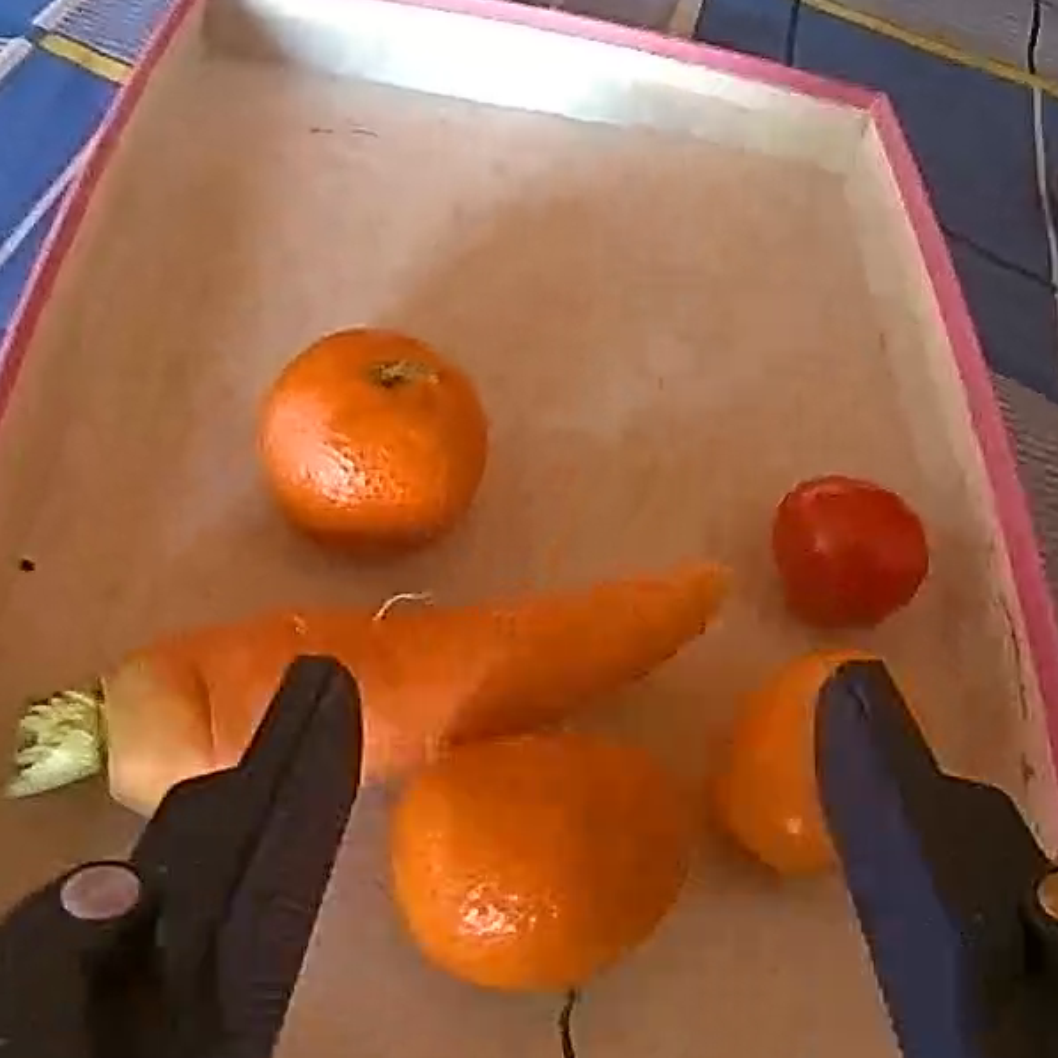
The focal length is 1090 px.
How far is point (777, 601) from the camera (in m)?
0.208
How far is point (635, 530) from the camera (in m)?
0.211
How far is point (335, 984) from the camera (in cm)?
14.5
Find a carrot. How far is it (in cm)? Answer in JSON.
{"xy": [438, 676], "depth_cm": 15.6}
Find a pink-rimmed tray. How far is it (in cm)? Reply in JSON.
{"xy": [684, 275], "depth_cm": 25.9}
